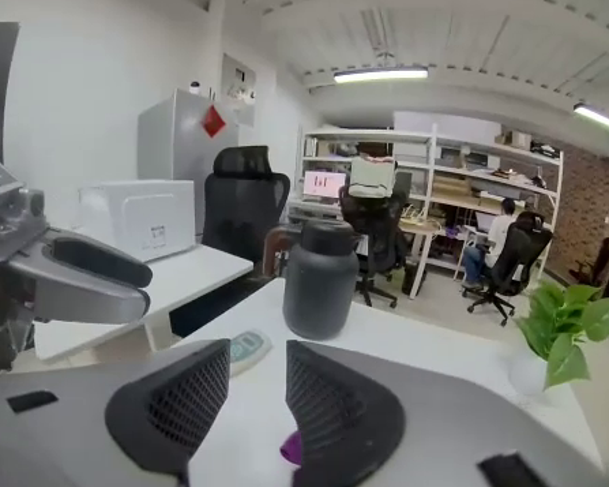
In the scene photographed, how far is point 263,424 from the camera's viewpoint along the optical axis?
0.218 metres

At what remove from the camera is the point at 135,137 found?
3.294ft

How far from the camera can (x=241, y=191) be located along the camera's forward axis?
1.028 meters

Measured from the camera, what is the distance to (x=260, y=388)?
0.272 meters

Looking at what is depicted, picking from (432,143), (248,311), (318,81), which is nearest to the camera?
(248,311)

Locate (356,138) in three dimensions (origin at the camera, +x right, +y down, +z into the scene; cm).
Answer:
(88.4, -166.8, 314.9)

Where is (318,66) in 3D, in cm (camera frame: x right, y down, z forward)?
(34.0, -272.9, 264.5)

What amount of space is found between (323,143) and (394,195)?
2055 mm

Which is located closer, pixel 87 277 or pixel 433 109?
pixel 87 277

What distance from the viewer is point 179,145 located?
2.925 feet

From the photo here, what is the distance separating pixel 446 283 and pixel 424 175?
1546 millimetres

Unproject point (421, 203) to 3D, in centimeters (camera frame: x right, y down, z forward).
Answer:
(172.6, -55.4, 290.9)

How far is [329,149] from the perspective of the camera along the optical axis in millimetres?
3165

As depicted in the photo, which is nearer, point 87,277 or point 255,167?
point 87,277

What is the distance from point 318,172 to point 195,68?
2045 mm

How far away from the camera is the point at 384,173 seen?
133.7 cm

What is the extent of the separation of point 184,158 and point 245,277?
78.2cm

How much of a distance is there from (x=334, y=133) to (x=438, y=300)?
8.563 feet

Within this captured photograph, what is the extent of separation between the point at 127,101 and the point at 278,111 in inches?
74.98

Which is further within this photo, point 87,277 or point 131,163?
point 131,163

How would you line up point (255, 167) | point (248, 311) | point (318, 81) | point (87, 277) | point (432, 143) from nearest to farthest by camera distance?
point (87, 277), point (248, 311), point (255, 167), point (432, 143), point (318, 81)

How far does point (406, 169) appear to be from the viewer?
9.660 ft

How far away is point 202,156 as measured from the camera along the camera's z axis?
1041 millimetres
